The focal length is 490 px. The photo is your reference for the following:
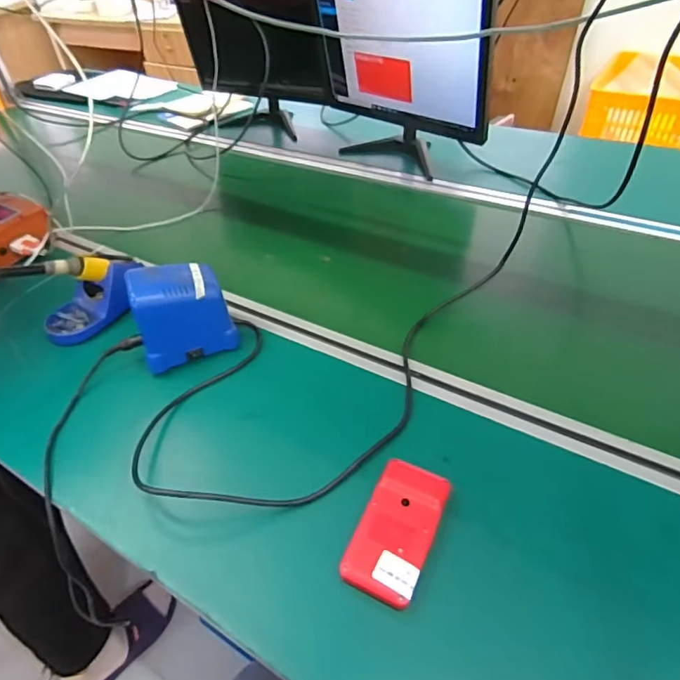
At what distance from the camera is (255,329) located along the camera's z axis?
64.2 centimetres

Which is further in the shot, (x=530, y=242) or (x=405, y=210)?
(x=405, y=210)

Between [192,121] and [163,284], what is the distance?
2.730 feet

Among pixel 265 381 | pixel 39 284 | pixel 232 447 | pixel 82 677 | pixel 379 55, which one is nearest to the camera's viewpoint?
pixel 232 447

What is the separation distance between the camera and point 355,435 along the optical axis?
21.03 inches

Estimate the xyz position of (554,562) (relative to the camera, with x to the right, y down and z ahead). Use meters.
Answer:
(0.187, 0.193, 0.456)

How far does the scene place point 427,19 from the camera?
2.546 ft

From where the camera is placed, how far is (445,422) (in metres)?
0.539

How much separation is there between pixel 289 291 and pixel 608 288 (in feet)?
2.146

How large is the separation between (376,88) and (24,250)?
2.286ft

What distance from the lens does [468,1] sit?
713 mm

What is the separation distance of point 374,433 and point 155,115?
42.88 inches

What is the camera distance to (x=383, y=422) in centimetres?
54.1

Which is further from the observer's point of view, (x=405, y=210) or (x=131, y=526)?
(x=405, y=210)

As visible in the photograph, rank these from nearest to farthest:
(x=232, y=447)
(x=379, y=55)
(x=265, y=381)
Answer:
(x=232, y=447)
(x=265, y=381)
(x=379, y=55)

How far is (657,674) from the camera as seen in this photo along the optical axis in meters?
0.403

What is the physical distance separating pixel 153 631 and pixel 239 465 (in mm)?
763

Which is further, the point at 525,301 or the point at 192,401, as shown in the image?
the point at 525,301

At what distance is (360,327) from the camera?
46.48 inches

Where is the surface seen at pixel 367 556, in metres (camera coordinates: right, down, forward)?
(0.022, 0.181, 0.432)

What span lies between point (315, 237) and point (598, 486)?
0.775 m

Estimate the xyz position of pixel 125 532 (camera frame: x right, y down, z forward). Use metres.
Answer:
(-0.203, 0.179, 0.466)

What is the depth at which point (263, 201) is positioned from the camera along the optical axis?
1.065 meters
